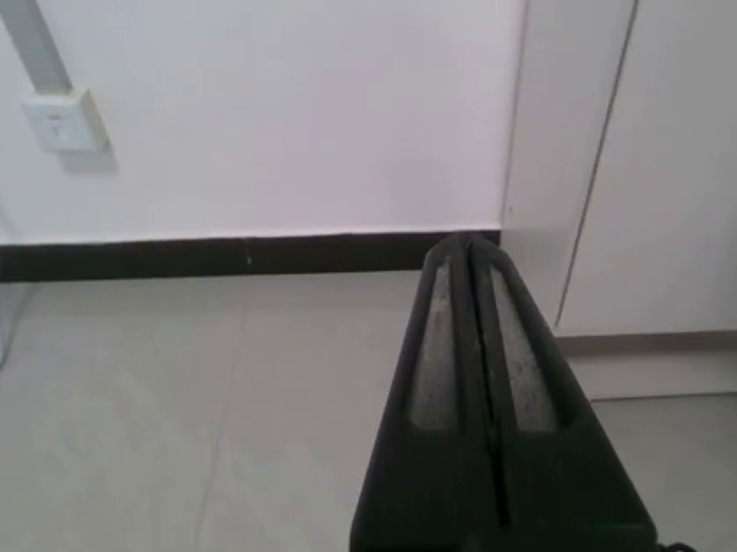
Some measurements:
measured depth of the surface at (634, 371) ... 24.1 inches
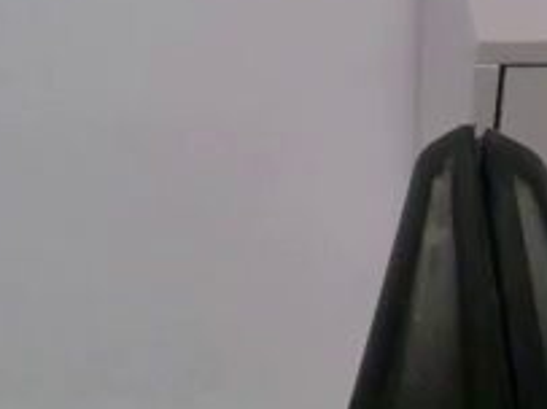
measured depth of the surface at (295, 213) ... 24.6 inches
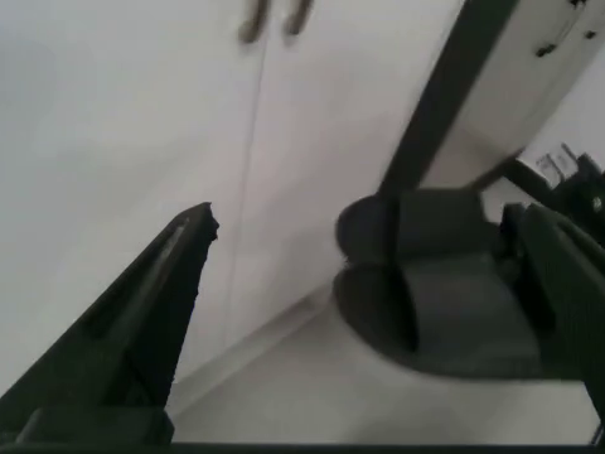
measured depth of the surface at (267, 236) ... 12.0 inches
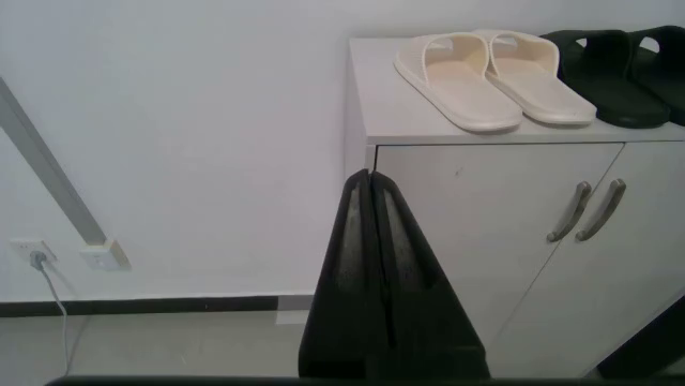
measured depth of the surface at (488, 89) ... 11.9 inches
